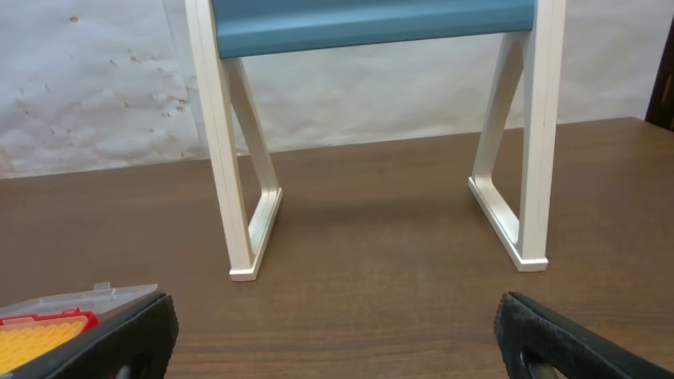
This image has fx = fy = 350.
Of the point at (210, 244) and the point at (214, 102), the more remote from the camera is the point at (210, 244).
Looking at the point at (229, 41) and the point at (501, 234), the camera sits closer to the point at (229, 41).
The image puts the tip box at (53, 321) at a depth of 255 millimetres.
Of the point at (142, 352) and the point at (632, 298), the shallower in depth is the point at (142, 352).
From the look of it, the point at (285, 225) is 439 millimetres from the camera.
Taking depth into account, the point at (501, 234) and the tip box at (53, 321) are 412 millimetres apart.
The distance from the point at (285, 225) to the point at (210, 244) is 94 millimetres.
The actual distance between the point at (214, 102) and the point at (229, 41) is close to 52 millimetres.
